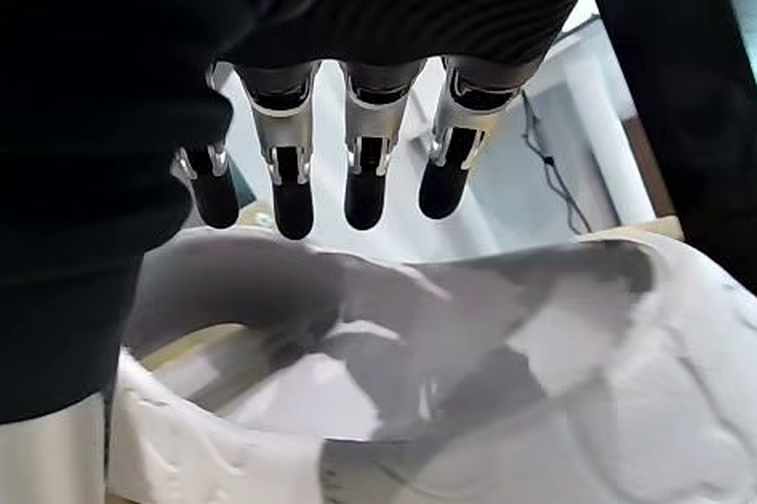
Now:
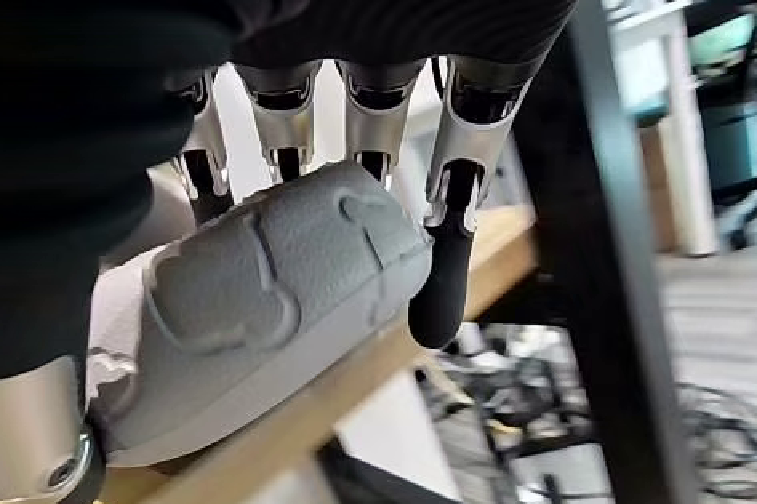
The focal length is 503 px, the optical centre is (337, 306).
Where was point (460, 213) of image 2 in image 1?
moved
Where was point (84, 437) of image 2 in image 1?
on the gripper
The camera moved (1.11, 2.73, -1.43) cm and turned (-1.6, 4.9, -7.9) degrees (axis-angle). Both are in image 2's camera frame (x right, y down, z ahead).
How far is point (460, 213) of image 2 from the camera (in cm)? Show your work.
Match in image 1: it moved, so can't triangulate
Depth: about 14.0 cm
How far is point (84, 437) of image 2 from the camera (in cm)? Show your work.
Match in image 1: it moves with the camera, so can't triangulate
Depth: about 8.2 cm
